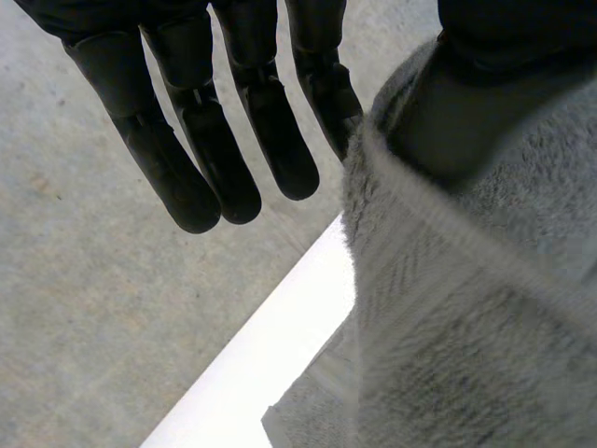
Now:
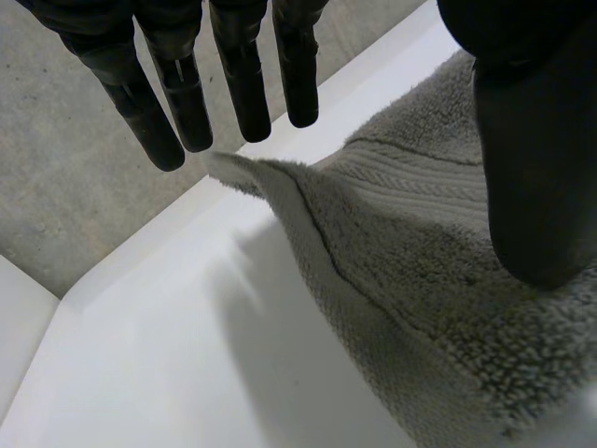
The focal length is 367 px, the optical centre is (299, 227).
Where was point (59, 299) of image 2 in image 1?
out of view
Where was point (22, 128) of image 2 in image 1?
[51, 370]
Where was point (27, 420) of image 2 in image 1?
out of view
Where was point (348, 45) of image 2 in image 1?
[299, 244]
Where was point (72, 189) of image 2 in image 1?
[89, 412]
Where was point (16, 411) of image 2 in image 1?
out of view
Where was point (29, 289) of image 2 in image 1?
out of view
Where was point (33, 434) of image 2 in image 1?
out of view
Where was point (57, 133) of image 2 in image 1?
[78, 368]
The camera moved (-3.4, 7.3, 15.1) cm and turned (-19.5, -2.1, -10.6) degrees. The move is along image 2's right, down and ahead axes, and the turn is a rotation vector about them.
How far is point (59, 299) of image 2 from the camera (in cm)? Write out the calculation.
Same point in image 1: out of view, so can't triangulate
Depth ≈ 51.3 cm
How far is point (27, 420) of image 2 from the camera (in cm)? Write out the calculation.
Same point in image 1: out of view, so can't triangulate
Depth ≈ 26.8 cm
